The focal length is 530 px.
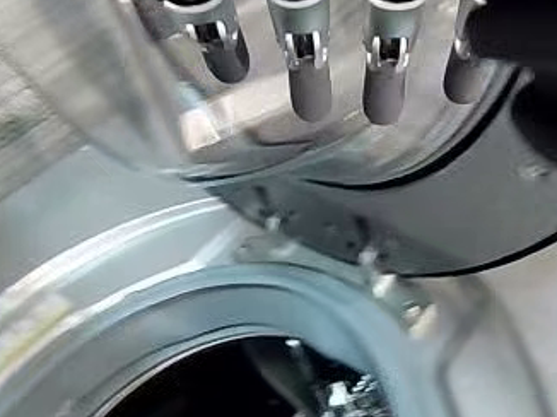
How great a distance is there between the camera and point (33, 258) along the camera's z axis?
18.31 inches

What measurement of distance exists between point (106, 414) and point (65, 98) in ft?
0.828

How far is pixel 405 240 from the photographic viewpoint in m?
0.328

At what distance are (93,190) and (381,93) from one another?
0.380 m

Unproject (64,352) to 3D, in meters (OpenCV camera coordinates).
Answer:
(-0.156, 0.106, 0.430)

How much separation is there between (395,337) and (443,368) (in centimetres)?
3.8

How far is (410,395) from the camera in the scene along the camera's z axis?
300 mm

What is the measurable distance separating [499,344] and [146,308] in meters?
0.272

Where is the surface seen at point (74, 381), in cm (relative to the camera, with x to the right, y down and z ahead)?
(-14.6, 12.6, 42.3)

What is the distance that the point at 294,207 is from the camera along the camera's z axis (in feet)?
1.287

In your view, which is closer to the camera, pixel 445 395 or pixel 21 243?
pixel 445 395

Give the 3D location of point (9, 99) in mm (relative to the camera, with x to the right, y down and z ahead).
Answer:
(-278, -115, 603)

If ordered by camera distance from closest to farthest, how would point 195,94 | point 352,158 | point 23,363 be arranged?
1. point 195,94
2. point 352,158
3. point 23,363

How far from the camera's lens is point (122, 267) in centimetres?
45.5

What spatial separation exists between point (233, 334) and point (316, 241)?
0.104 meters

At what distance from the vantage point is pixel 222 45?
0.155 meters

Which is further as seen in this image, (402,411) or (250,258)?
(250,258)

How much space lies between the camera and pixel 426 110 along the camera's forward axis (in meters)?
0.251

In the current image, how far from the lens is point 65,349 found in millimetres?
431

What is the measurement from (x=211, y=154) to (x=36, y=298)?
0.259m

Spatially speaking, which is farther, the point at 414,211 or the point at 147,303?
the point at 147,303

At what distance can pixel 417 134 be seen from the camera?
0.265 m

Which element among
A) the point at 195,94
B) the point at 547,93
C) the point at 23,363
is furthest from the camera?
the point at 23,363
